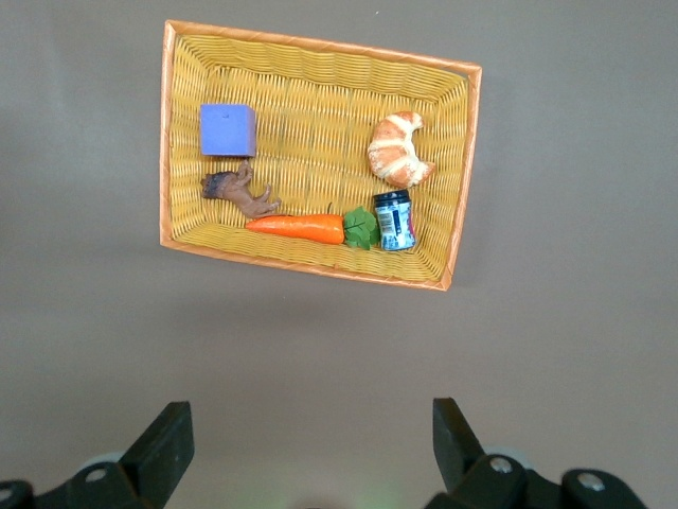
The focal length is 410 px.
Pixel [571, 420] sits 63.7 cm from the camera.
The direct distance between pixel [308, 493] and pixel [214, 161] works out to 54.8 cm.
From where the picture was taken, pixel [496, 370] is about 62.8 cm away.
